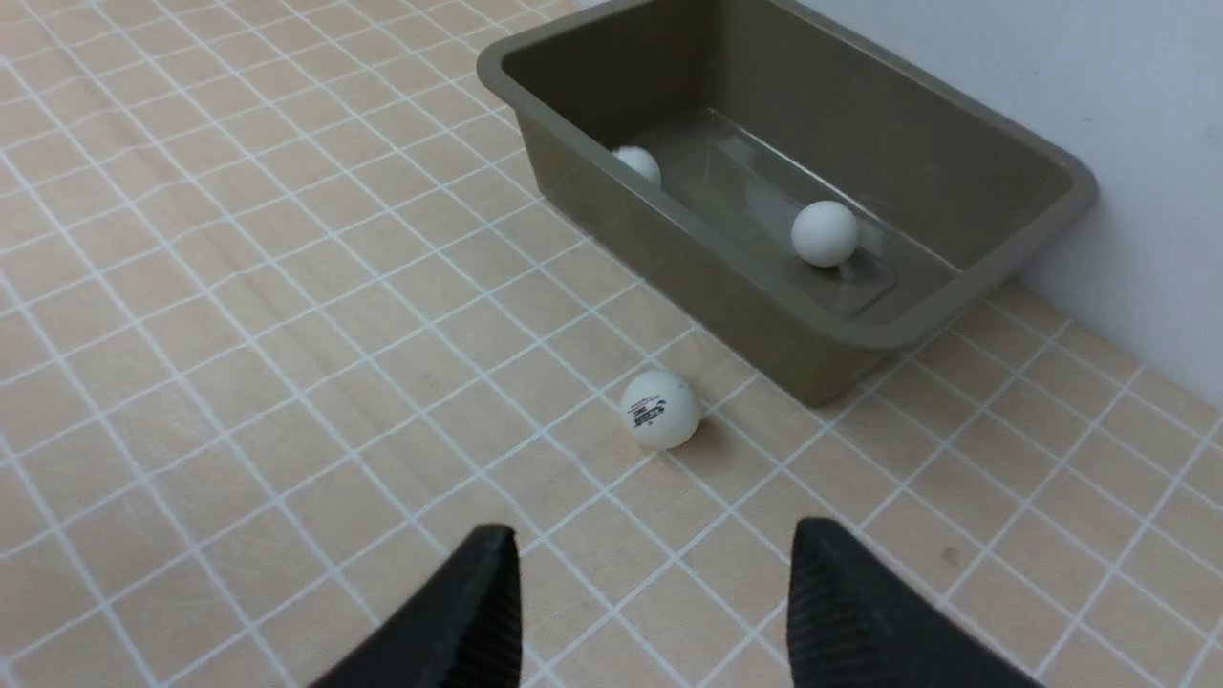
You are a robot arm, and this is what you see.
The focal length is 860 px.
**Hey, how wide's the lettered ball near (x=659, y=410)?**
I'd put it at 3.7 cm.

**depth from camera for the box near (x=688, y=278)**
Depth: 47.6 cm.

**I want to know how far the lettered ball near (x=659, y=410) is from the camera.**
42.1 cm or so.

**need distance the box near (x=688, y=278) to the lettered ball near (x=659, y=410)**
It comes to 9.0 cm.

